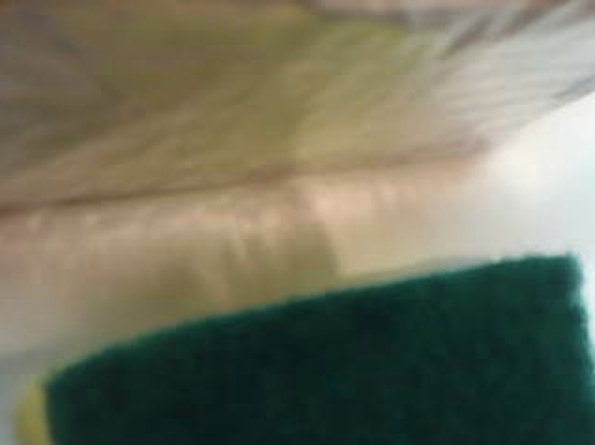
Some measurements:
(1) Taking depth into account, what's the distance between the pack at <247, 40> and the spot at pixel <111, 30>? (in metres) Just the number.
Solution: 0.013
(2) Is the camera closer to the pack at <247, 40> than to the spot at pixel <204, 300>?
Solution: Yes.
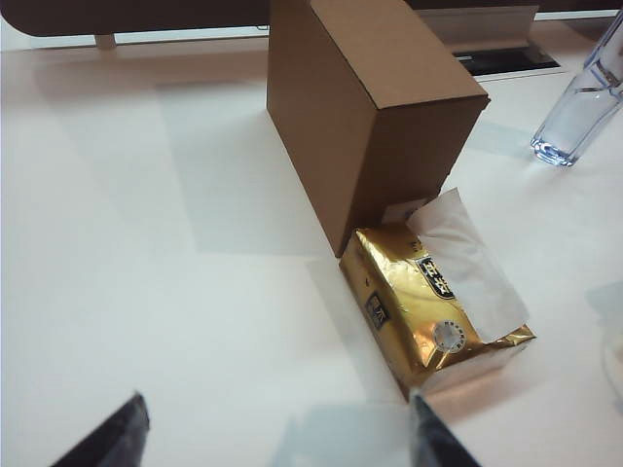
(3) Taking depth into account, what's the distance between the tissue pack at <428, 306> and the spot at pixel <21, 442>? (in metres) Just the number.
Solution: 0.293
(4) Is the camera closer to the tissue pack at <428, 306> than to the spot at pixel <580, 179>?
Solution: Yes.
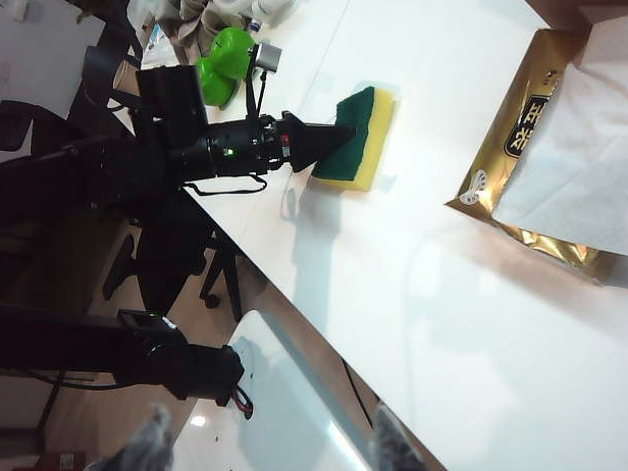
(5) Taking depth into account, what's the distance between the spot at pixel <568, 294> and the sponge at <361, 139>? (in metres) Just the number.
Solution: 0.252
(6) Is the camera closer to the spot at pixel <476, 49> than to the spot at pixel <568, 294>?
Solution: No.
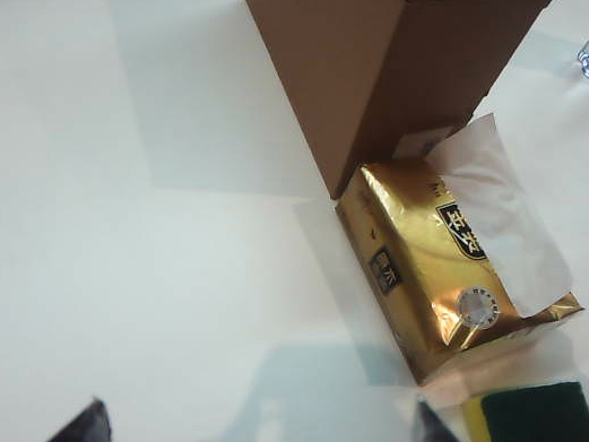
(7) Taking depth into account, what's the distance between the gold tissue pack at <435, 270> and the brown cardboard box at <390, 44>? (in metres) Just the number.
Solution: 0.130
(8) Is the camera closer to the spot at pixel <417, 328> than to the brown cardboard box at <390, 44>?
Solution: No.
